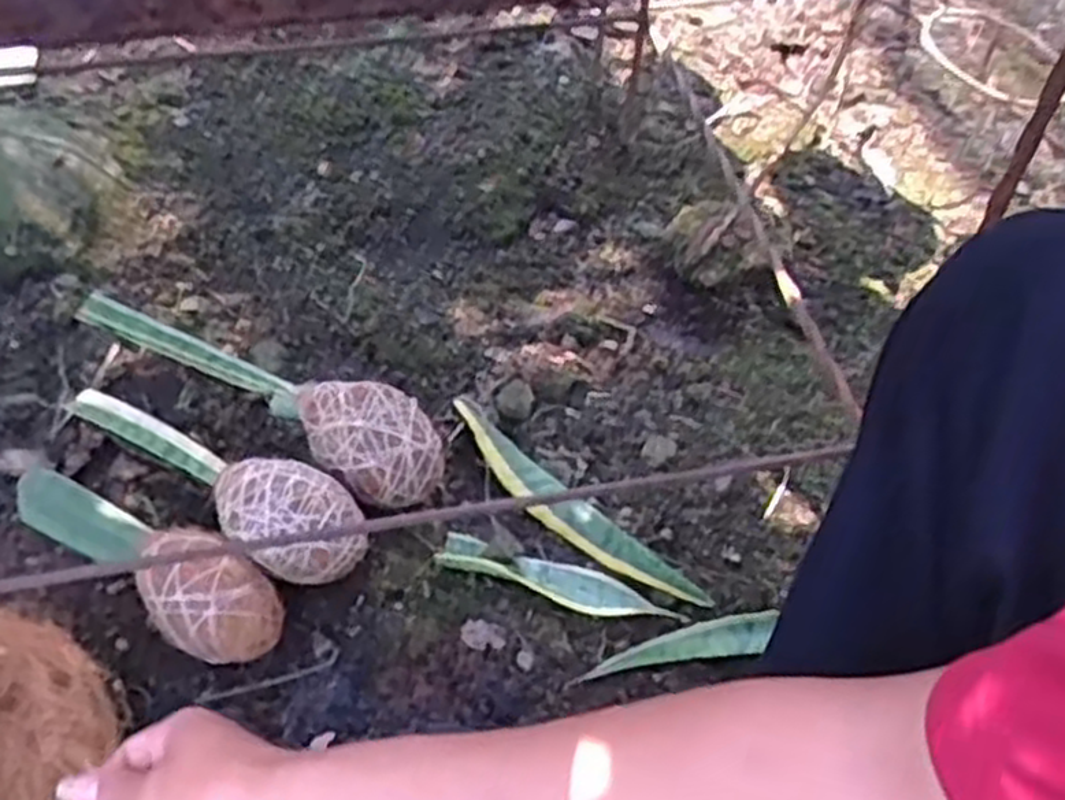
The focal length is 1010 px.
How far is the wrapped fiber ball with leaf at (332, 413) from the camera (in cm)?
76.1
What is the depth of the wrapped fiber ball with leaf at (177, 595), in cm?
69.2
